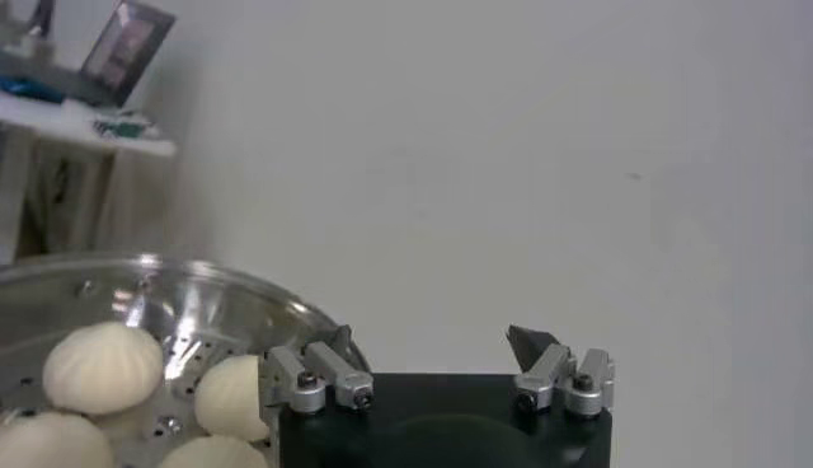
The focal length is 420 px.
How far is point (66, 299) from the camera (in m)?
0.358
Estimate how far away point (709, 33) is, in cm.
38.3
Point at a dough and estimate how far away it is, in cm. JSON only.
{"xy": [103, 370], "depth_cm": 30.4}
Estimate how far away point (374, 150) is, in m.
0.641
